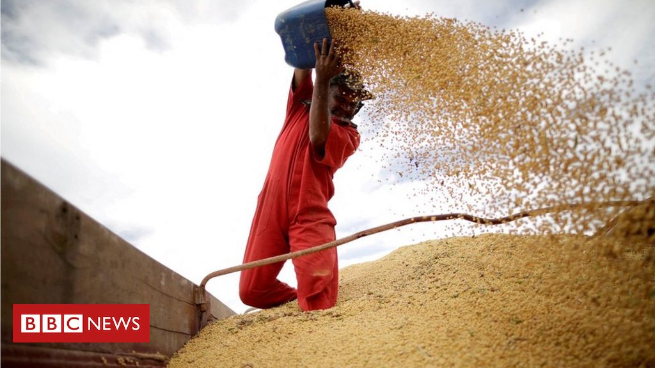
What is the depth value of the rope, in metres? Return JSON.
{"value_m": 2.31}
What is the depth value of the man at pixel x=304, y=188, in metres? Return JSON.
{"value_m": 2.95}
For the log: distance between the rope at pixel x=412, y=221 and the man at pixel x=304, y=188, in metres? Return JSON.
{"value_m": 0.82}
